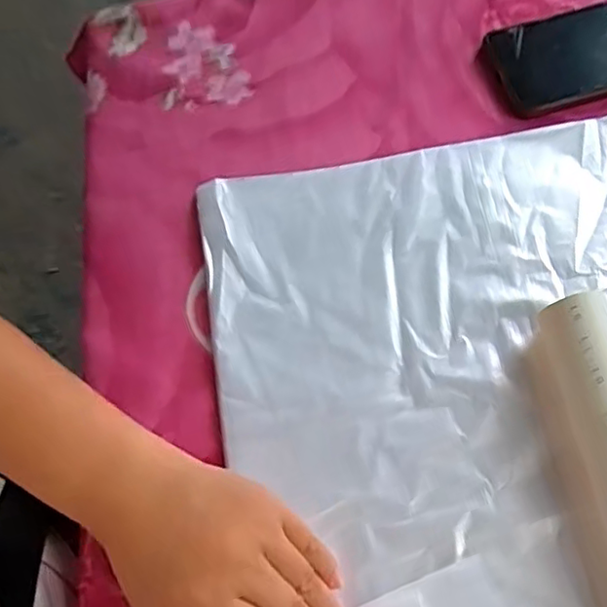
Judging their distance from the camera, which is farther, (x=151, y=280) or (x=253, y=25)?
(x=253, y=25)

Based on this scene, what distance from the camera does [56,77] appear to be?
3.898ft

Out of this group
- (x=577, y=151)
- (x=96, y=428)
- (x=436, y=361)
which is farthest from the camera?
(x=577, y=151)

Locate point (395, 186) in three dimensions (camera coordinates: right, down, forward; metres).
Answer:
(0.061, -0.073, 0.398)

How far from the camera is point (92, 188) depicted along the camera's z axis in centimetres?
44.6

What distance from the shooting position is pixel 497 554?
29.3 centimetres

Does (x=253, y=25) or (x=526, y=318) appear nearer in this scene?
(x=526, y=318)

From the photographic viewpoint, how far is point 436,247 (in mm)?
376

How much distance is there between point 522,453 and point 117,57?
0.394 metres

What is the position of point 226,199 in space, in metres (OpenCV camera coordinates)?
(-0.045, -0.063, 0.407)

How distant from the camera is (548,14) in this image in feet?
1.466

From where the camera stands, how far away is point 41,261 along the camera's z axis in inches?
43.04

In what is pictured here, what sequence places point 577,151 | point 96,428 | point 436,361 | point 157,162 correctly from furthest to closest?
point 157,162 > point 577,151 > point 436,361 > point 96,428

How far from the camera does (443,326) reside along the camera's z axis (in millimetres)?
352

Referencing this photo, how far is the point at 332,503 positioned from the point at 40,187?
103.7 cm

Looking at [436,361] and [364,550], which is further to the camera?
[436,361]

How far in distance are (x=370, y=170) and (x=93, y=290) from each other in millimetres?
192

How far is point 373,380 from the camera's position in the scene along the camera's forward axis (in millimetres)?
345

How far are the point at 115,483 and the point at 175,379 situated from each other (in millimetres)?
93

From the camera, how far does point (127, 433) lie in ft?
0.981

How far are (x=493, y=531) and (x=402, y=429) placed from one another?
0.074 meters

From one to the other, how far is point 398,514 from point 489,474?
54 mm

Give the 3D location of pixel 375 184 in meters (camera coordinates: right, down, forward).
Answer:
(0.049, -0.074, 0.399)
